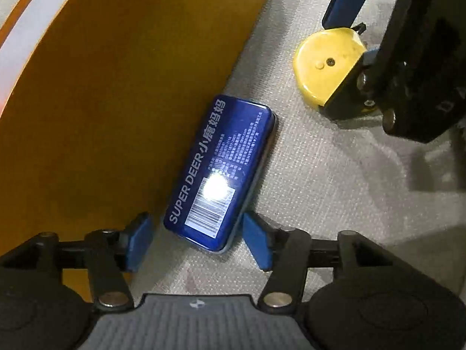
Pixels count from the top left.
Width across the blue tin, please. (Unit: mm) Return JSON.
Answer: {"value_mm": 41}
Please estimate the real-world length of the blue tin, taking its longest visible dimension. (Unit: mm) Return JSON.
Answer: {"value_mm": 82}
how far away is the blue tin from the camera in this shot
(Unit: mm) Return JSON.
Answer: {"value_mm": 144}
